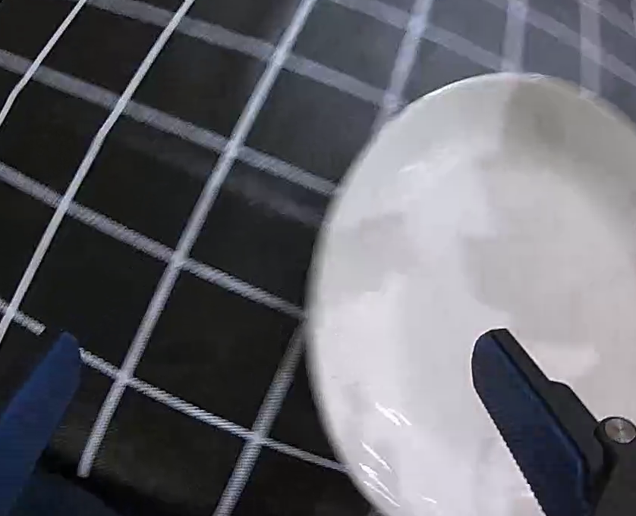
> what's the gap in depth from the surface at (517, 371) to the surface at (542, 218)
Round it.
approx. 8 cm
> what's the gap in depth from the surface at (369, 385) to the surface at (128, 67)
Round it.
approx. 2 cm
> Distance of the surface at (623, 285) from the lens? Round it.
approx. 18 cm
> Straight-line distance, the surface at (369, 385) to the surface at (517, 371)? Round it.
approx. 6 cm
> So how far away from us is the surface at (505, 314) in this picture? Round it.
approx. 17 cm
> Can you tell how far the surface at (225, 149) is from the camera? Round it.
approx. 17 cm
> Distance between the surface at (505, 314) and the surface at (623, 285) please
Round it.
approx. 7 cm
